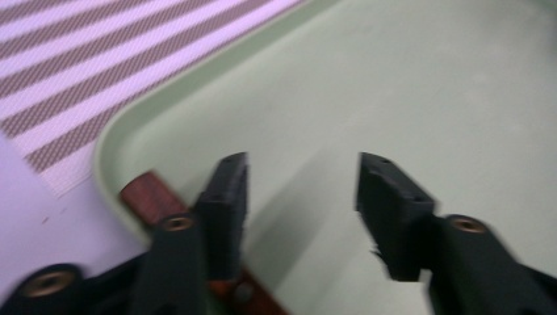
Operator: Of pixel (86, 47) and the reddish wooden handle near (147, 193), is the latter farther from the camera?
Robot: no
Operator: What's the z-distance of pixel (247, 40) from the camera (inches)?
Robot: 6.5 inches
Operator: i need the depth for the bare tray near (426, 99)
Answer in inches.
Robot: 7.3 inches
Operator: Identify whichever of pixel (164, 57) and pixel (288, 302) lies farther from the camera.
Robot: pixel (164, 57)
Operator: Has pixel (322, 19) got more than 10 inches of space between it and the camera?
Robot: no
